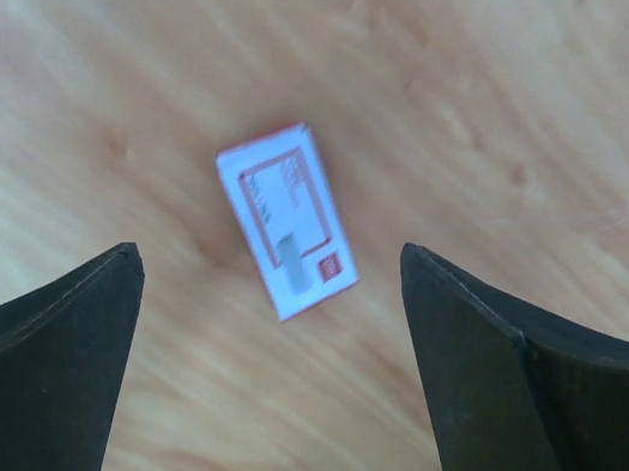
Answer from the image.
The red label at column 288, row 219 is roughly 3.8 centimetres across.
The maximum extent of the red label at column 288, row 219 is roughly 7.4 centimetres.
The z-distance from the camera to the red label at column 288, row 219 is 20.9 centimetres.
